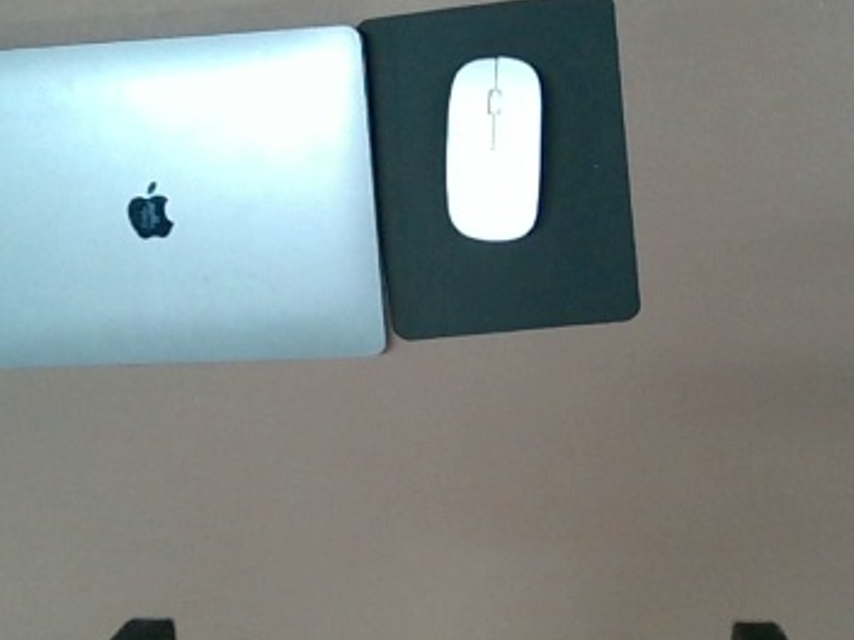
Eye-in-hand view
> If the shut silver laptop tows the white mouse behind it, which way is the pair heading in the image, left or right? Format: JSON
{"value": "left"}
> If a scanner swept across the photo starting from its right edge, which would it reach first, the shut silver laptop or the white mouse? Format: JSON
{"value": "the white mouse"}
